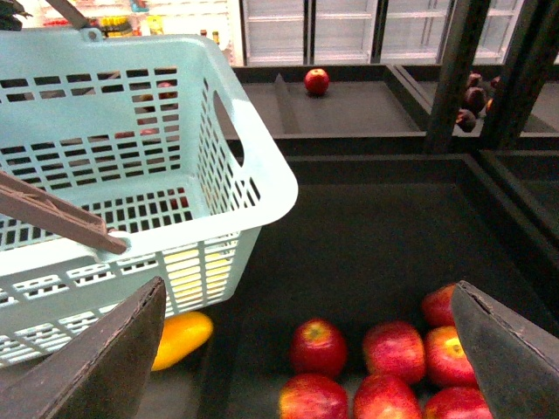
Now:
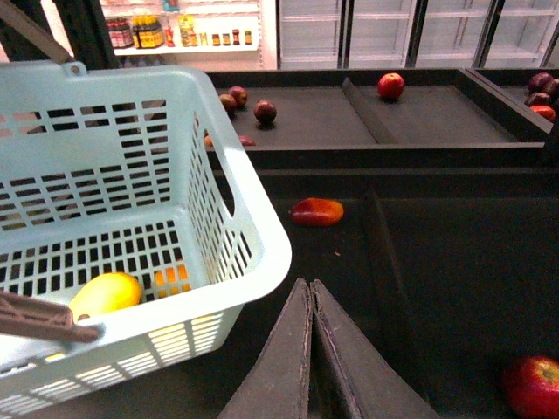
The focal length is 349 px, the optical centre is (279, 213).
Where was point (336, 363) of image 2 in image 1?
on the gripper
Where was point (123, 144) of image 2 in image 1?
[136, 111]
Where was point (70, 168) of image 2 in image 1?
[87, 132]
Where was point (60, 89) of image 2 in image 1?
[78, 54]
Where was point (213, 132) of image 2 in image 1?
[222, 90]
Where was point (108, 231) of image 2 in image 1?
[122, 197]
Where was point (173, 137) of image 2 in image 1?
[183, 104]
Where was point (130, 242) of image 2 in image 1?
[143, 206]
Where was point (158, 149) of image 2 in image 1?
[169, 117]
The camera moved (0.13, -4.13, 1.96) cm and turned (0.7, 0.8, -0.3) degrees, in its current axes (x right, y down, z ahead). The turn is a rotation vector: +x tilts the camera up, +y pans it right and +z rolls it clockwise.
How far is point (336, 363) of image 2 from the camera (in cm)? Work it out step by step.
Same point in image 1: it moves with the camera, so can't triangulate
Depth ≈ 7.0 cm
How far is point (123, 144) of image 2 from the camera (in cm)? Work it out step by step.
Same point in image 1: (136, 111)
Lens distortion: small
With the camera's turn undone = (136, 111) rotated by (-0.7, -0.8, 0.3) degrees = (131, 114)
Shift in y = 114 − 144 = -30 px
Pixels from centre = 114 − 213 = -99 px
Depth = (focal length × move down − pixels from centre × move ahead) / shift = (349 × (-4.13) − (-99) × 1.96) / (-30) = (-1441.37 − (-194.04)) / (-30) = -1247.33 / (-30) = 41.6 cm
